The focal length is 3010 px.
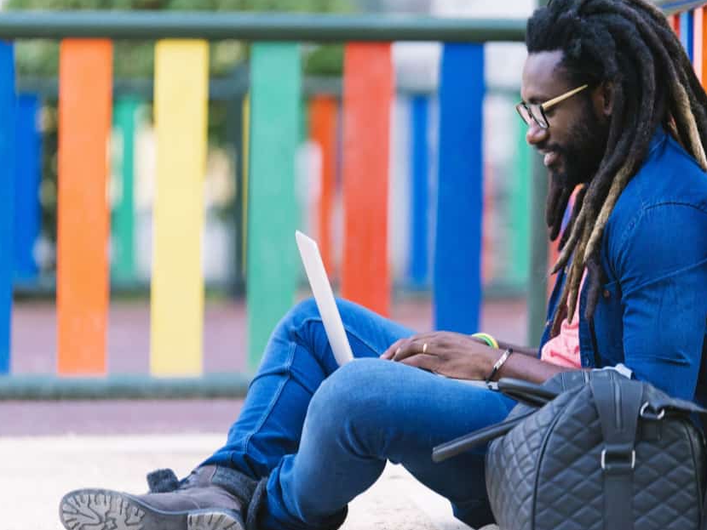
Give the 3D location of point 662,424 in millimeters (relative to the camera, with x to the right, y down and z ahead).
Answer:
(506, 262, 4931)

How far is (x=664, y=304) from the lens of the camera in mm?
5177

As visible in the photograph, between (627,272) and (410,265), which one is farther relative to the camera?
(410,265)

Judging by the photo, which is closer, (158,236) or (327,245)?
(158,236)

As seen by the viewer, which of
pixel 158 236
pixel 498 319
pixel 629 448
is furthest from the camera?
pixel 498 319

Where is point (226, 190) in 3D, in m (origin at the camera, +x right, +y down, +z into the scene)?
(-0.91, -0.53, 21.59)

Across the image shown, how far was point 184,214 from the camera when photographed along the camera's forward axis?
8913 millimetres

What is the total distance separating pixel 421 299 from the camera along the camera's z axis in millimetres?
20173

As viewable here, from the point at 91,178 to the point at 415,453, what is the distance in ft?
11.8

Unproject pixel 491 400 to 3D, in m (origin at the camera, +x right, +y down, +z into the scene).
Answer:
(0.25, 0.24, 5.43)

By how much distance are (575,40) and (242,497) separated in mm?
1103

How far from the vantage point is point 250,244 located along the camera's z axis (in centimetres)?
896

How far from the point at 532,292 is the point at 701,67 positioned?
2325 mm

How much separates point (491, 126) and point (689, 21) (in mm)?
16579

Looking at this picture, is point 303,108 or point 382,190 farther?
point 303,108

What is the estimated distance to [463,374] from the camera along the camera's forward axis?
5.58 m

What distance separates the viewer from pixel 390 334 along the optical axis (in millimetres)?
6352

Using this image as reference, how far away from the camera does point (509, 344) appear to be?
6110 millimetres

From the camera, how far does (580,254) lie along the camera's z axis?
5501 millimetres

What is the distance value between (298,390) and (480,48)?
294cm

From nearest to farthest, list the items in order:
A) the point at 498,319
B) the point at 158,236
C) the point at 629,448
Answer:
the point at 629,448 < the point at 158,236 < the point at 498,319

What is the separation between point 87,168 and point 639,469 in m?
4.16

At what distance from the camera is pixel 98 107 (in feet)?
28.9
